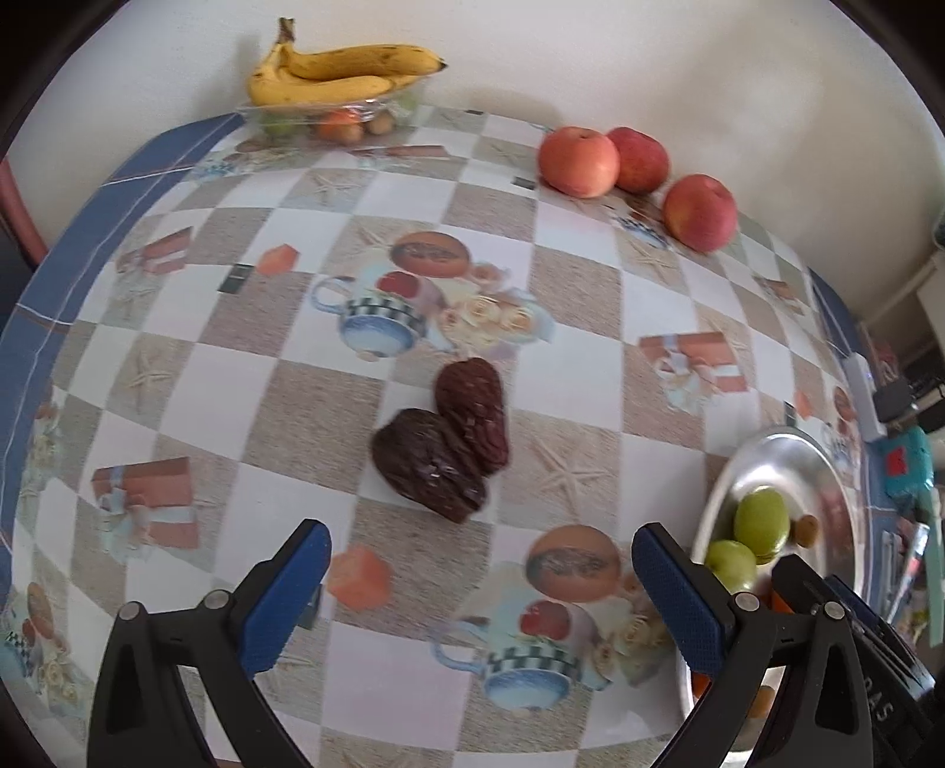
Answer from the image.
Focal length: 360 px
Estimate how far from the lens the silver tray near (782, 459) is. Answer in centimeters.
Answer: 18.7
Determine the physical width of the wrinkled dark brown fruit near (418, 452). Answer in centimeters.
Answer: 3.3
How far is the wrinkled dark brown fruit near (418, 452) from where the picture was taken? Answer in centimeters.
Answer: 13.7
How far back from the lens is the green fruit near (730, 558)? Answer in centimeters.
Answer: 13.8
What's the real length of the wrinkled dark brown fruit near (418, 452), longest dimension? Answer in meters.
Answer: 0.049
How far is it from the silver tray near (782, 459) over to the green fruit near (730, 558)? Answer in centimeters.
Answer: 10.9
